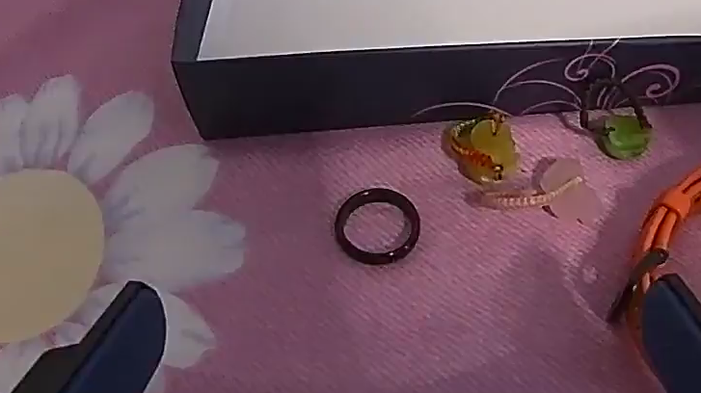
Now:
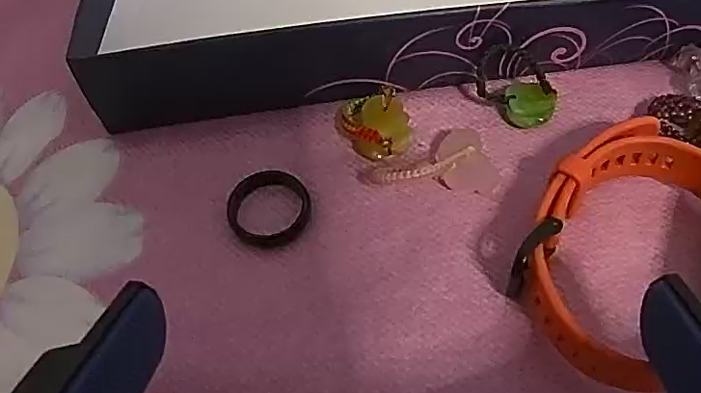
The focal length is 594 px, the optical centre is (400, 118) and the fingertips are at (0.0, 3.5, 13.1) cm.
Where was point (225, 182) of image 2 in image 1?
[332, 197]
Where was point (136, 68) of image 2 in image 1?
[241, 77]
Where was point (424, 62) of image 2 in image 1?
[532, 90]
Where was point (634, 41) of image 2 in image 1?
out of view
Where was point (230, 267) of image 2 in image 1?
[339, 283]
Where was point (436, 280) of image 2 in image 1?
[542, 304]
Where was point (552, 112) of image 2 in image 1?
[646, 145]
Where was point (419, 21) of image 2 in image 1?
[536, 51]
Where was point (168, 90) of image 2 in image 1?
[272, 100]
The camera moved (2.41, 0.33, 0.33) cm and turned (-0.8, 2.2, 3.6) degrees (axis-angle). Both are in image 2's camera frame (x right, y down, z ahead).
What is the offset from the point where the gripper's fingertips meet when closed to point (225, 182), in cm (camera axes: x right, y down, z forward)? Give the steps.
Same point in image 1: (332, 197)
Lens distortion: small
Corrected for the turn = (332, 197) rotated by (0.8, -2.2, -3.6) degrees = (314, 194)
Shift in x = 314 − 225 = 89 px
Pixels from centre = 314 − 400 = -86 px
Depth = (focal length × move right − pixels from centre × move ahead) / shift = (594 × 2.41 − (-86) × 0.33) / 89 = (1431.54 − (-28.38)) / 89 = 1459.92 / 89 = 16.4 cm
Right of the camera ≈ -5.0 cm
Down from the camera ≈ 1.8 cm
Offset = (right, down, depth) − fingertips = (-5.0, 1.8, 16.4) − (0.0, 3.5, 13.1) = (-5.0, -1.7, 3.3) cm
If I closed now, would that point be between the fingertips? no
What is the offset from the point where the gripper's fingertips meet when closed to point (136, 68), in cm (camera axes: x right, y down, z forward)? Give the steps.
Same point in image 1: (241, 77)
Lens distortion: too large to triangulate
Depth by eye ≈ 15.2 cm
Right of the camera ≈ -7.3 cm
Down from the camera ≈ -1.4 cm
Offset = (right, down, depth) − fingertips = (-7.3, -1.4, 15.2) − (0.0, 3.5, 13.1) = (-7.3, -4.9, 2.1) cm
If I closed now, would that point be between the fingertips? no
